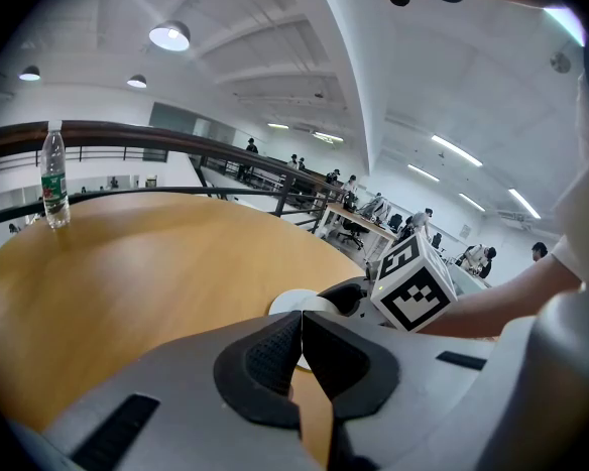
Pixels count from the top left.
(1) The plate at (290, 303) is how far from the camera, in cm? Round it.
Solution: From where the picture was taken, the plate at (290, 303) is about 25 cm away.
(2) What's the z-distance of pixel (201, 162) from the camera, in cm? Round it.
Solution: The camera sees pixel (201, 162) at a depth of 523 cm.
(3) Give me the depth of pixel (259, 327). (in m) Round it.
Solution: Measured from the camera, pixel (259, 327) is 0.08 m away.
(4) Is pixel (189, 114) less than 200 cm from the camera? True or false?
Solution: False.
